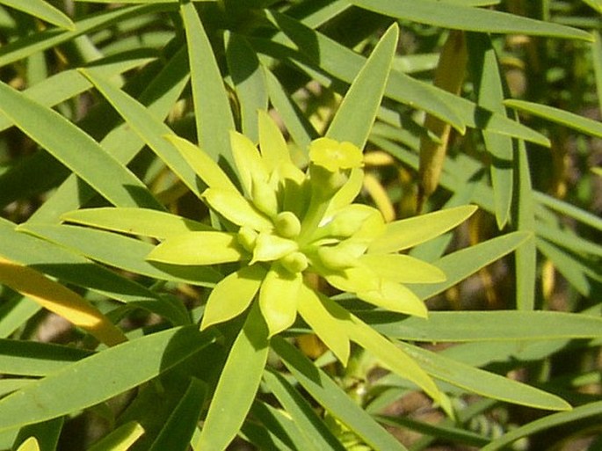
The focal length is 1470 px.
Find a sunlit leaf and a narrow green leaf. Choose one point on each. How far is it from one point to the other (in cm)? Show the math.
Sunlit leaf: pixel (419, 229), depth ~ 28.3 cm
Narrow green leaf: pixel (125, 254), depth ~ 27.1 cm
Offset in the image plane ~ 5.5 cm
Depth offset = 28.3 - 27.1 = 1.2 cm
Straight-line distance = sqrt(offset in the image plane**2 + depth offset**2) = sqrt(5.5**2 + 1.2**2) = 5.6 cm
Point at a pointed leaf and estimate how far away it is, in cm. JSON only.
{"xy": [483, 381], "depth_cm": 28.8}
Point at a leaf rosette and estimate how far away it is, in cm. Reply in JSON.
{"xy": [298, 236], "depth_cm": 27.2}
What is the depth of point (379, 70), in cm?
29.1
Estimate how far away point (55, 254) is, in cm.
28.2
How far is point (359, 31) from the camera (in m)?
0.363
